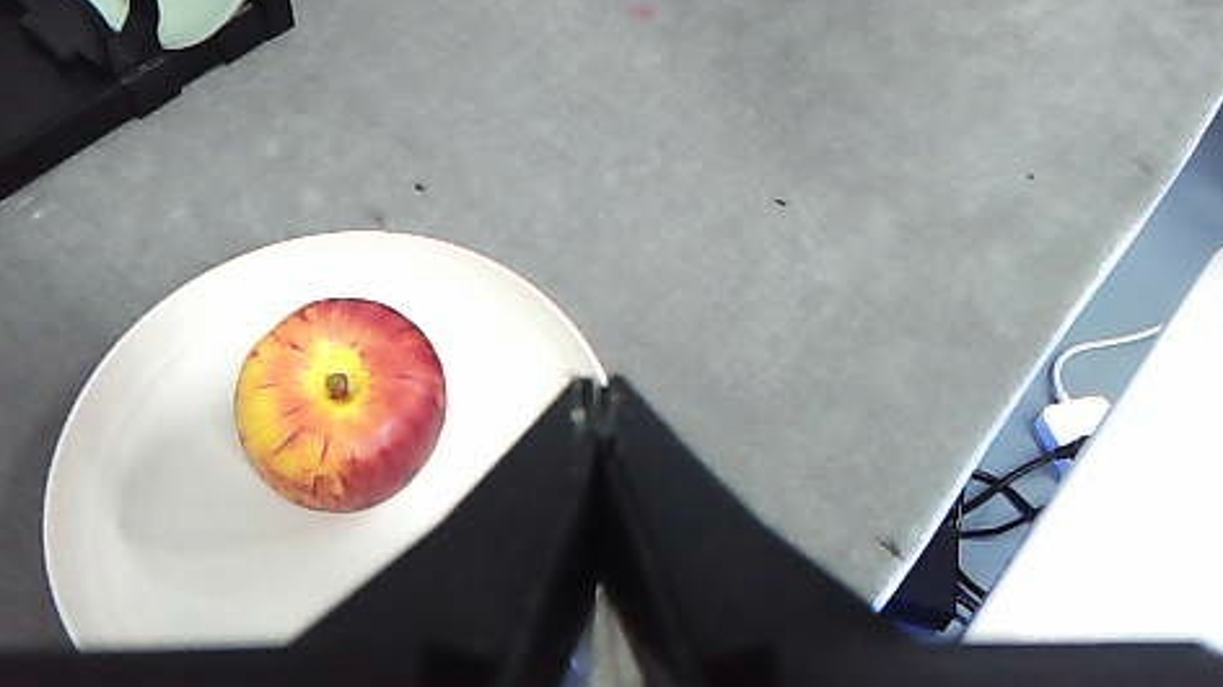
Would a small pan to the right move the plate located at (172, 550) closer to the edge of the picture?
Yes.

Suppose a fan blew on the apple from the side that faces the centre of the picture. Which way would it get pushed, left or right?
Left.

